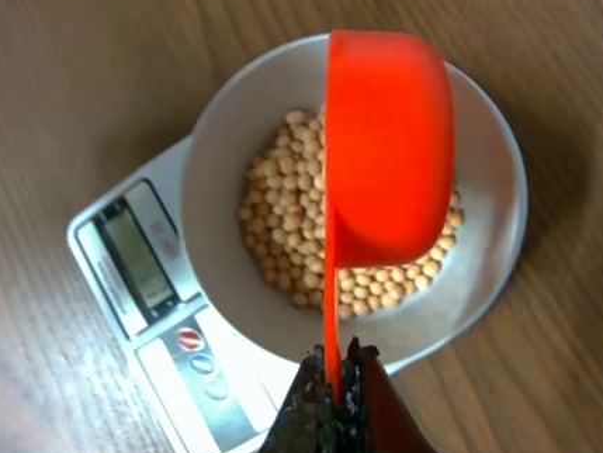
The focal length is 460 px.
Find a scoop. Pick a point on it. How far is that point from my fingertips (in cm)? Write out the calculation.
Where the fingertips would meet: at (326, 396), depth ≈ 9.5 cm
Scoop: at (390, 101), depth ≈ 9.5 cm
Forward = object depth - fingertip depth = 9.5 - 9.5 = 0.0 cm
Right of the fingertips ≈ 1.3 cm
Down from the fingertips ≈ -6.1 cm
Total distance = √(forward² + right² + down²) = √(0.0² + 1.3² + (-6.1)²) = 6.2 cm
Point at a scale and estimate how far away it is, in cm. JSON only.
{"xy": [214, 383], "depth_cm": 22.8}
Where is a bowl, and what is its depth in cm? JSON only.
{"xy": [277, 85], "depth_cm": 17.5}
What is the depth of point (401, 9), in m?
0.24
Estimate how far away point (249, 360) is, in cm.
22.3
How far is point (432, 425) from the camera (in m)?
0.23
